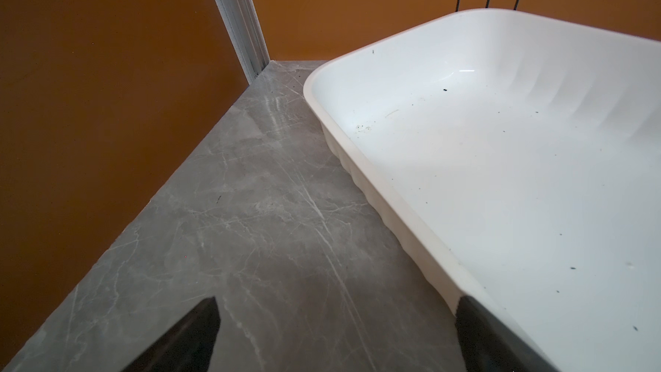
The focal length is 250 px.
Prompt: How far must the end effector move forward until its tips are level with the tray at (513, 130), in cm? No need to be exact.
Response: 17 cm.

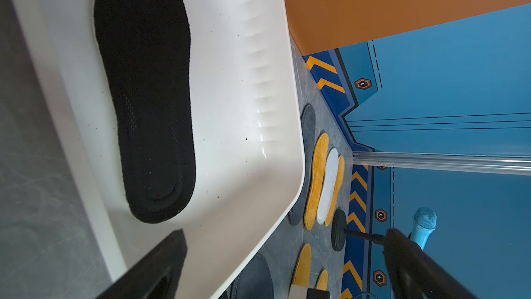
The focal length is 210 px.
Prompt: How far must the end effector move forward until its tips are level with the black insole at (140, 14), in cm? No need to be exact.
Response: 15 cm.

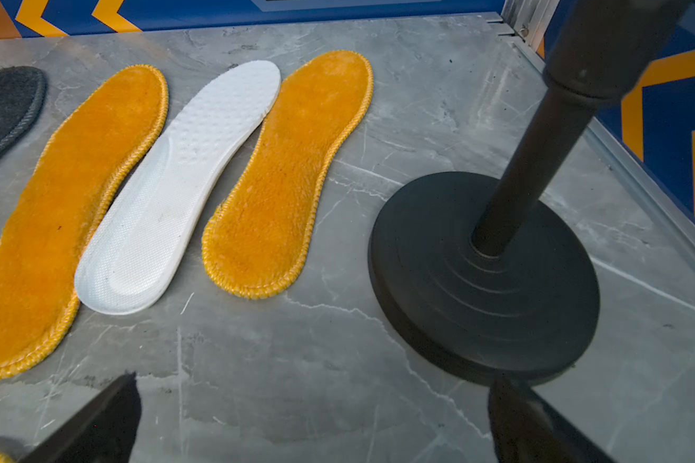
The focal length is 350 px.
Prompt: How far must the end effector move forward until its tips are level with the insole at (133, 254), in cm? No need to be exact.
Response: 10 cm.

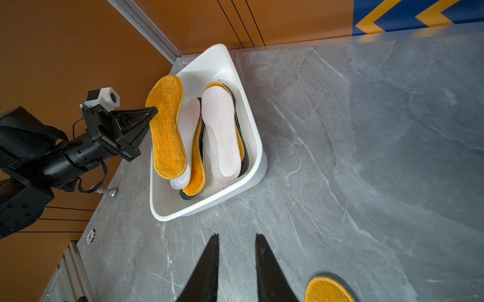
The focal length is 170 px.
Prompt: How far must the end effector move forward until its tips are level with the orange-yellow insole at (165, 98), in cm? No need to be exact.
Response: 30 cm.

